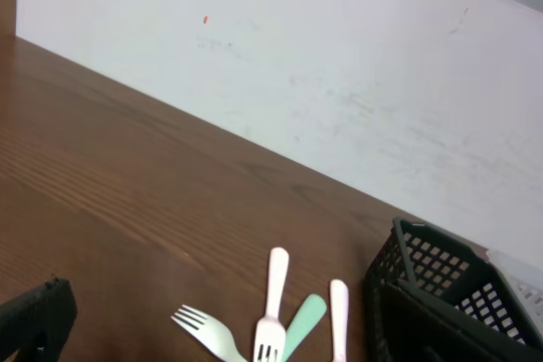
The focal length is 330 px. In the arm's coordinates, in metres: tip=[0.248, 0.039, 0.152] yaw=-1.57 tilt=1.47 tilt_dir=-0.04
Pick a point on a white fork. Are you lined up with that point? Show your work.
White fork: at (219, 335)
Going straight down, the gripper lands: below the image
Gap right in the image ~ 0.062 m
Gap up in the image ~ 0.103 m
Image right, in the arm's axes = (cos(yaw), sin(yaw)) = (cos(-1.57), sin(-1.57)) = (0.001, -1.000)
Image up, in the arm's axes = (-sin(yaw), cos(yaw)) = (1.000, 0.001)
Move = gap right * image right + gap up * image up = 0.062 * (0.001, -1.000) + 0.103 * (1.000, 0.001) = (0.103, -0.062) m
New position = tip + move = (0.248, 0.039) + (0.103, -0.062) = (0.351, -0.023) m
Length of the move = sqrt(0.103**2 + (-0.062)**2) = 0.120 m
Lined up (within 0.02 m)? 0.120 >= 0.02, so no
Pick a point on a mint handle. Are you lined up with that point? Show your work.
Mint handle: at (307, 324)
Going straight down, the gripper lands: below the image
Gap right in the image ~ 0.154 m
Gap up in the image ~ 0.136 m
Image right, in the arm's axes = (cos(yaw), sin(yaw)) = (cos(-1.57), sin(-1.57)) = (0.001, -1.000)
Image up, in the arm's axes = (-sin(yaw), cos(yaw)) = (1.000, 0.001)
Move = gap right * image right + gap up * image up = 0.154 * (0.001, -1.000) + 0.136 * (1.000, 0.001) = (0.136, -0.154) m
New position = tip + move = (0.248, 0.039) + (0.136, -0.154) = (0.384, -0.115) m
Length of the move = sqrt(0.136**2 + (-0.154)**2) = 0.205 m
Lined up (within 0.02 m)? 0.205 >= 0.02, so no
